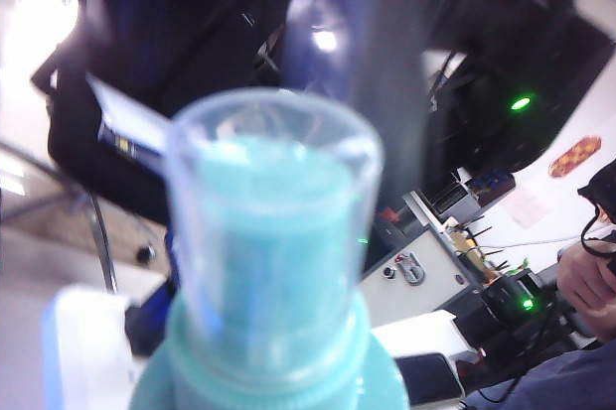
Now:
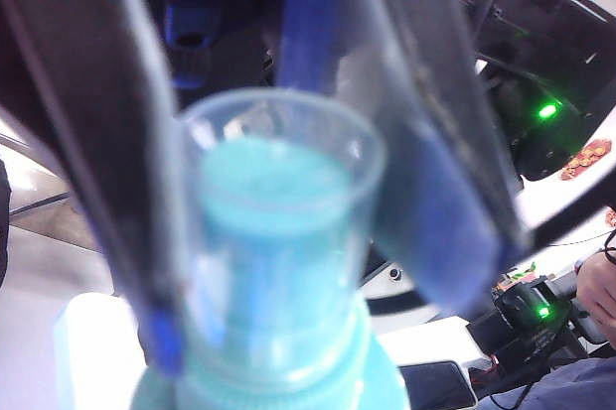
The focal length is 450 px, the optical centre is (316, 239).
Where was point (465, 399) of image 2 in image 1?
[451, 390]
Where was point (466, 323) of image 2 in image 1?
[453, 316]
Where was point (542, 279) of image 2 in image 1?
[526, 272]
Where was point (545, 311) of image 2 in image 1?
[529, 303]
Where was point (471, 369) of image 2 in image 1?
[458, 362]
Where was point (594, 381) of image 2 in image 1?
[577, 372]
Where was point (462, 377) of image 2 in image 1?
[449, 369]
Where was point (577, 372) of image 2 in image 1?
[562, 365]
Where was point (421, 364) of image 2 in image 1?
[409, 357]
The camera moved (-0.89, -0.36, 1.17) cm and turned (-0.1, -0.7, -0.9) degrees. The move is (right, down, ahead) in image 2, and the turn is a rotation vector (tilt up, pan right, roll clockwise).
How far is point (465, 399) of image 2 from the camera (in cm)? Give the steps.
Match in image 1: (451, 390)
Lens distortion: small
Without the rotation = (451, 390) rotated by (0.1, 0.7, 0.9) degrees = (455, 392)
Disparity in x = 455 - 465 = -10 px
Pixels from centre = 455 - 316 = 139 px
Depth = (focal length * move right - pixels from centre * move ahead) / disparity = (450 * (-0.89) - 139 * 1.17) / (-10) = (-400.5 - 162.63) / (-10) = -563.13 / (-10) = 56.3 cm
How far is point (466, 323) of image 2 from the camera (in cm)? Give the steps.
Match in image 1: (453, 316)
Lens distortion: small
Without the rotation = (453, 316) rotated by (0.1, 0.7, 0.9) degrees = (458, 318)
Disparity in x = 458 - 466 = -8 px, too small to triangulate
Depth ~ 67.1 cm
